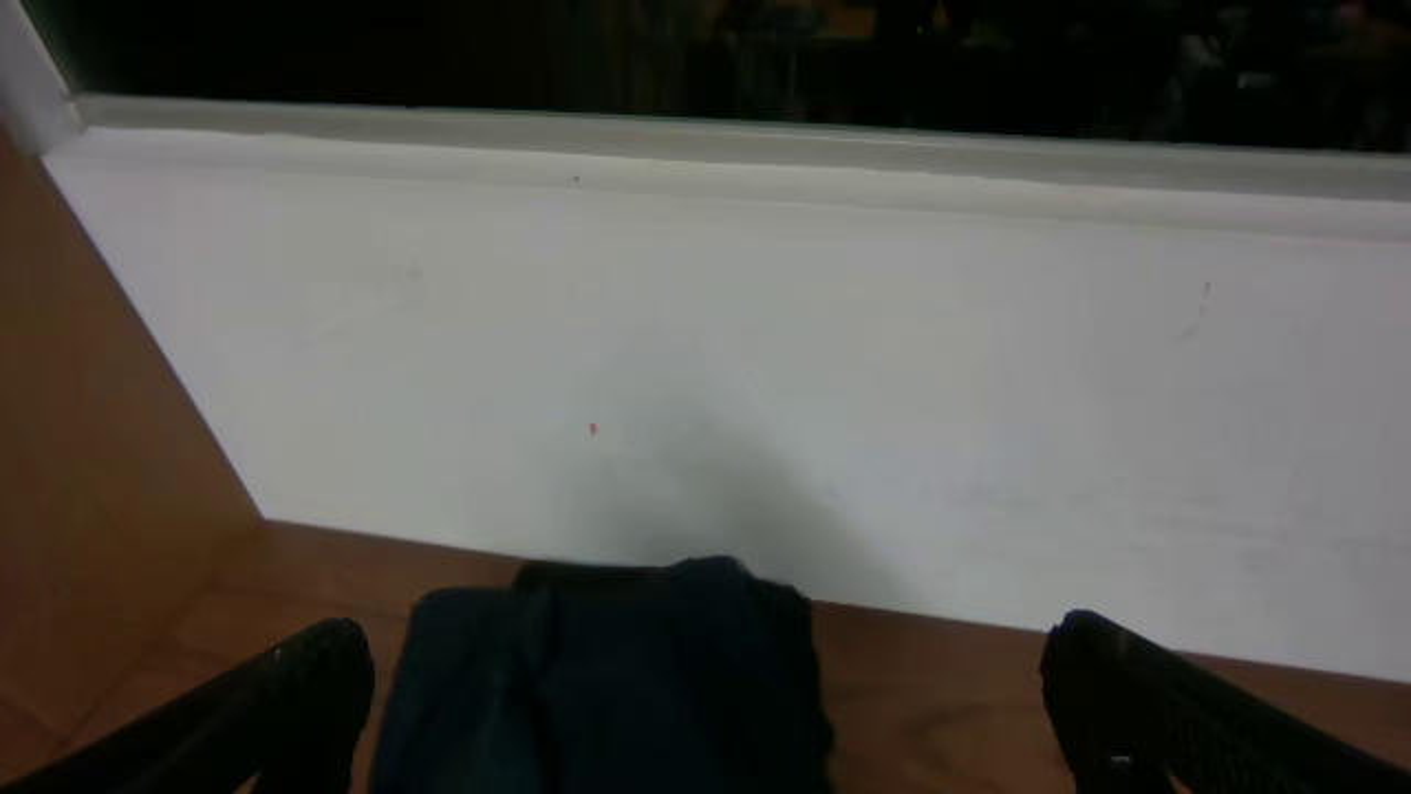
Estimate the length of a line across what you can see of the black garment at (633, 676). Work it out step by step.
Actual size ≈ 28.2 cm
Endpoints: (397, 676), (816, 676)
Apparent size = 816 − 397 = 419 px
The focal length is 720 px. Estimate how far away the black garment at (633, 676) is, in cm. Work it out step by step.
Depth = focal length × actual size ÷ apparent size = 720 × 28.2 ÷ 419 = 48.5 cm
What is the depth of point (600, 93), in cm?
60.0
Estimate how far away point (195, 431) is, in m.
0.589
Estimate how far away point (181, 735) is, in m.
0.063
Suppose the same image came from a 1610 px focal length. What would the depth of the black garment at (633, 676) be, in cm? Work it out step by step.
Depth = focal length × actual size ÷ apparent size = 1610 × 28.2 ÷ 419 = 108.4 cm
